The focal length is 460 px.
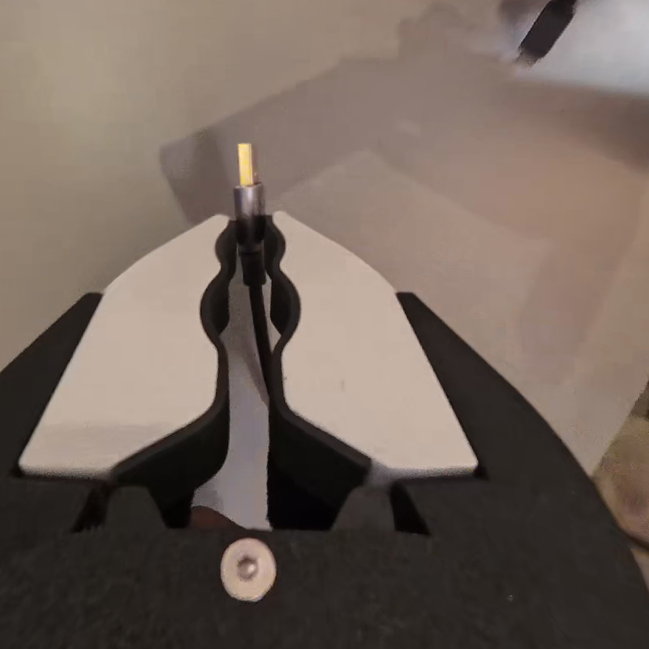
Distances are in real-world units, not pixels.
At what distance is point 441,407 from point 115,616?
0.052m

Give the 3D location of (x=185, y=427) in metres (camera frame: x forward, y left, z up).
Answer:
(0.069, 0.021, -0.015)

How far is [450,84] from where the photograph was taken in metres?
0.209

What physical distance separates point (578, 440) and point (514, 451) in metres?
0.218

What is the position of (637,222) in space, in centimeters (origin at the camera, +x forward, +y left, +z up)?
(27.8, -17.1, 6.1)

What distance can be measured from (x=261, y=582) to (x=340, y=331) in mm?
44

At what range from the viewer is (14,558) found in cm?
5.3

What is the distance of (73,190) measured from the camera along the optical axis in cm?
13.7

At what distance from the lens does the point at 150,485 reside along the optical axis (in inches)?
2.66

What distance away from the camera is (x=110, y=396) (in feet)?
0.233

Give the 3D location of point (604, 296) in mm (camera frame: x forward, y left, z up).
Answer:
(268, -144, 19)

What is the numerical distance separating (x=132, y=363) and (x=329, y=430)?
0.035 meters

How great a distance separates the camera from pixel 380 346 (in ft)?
0.283

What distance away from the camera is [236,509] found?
178 millimetres

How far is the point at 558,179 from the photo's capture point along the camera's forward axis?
0.810 feet

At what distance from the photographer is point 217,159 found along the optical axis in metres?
0.160
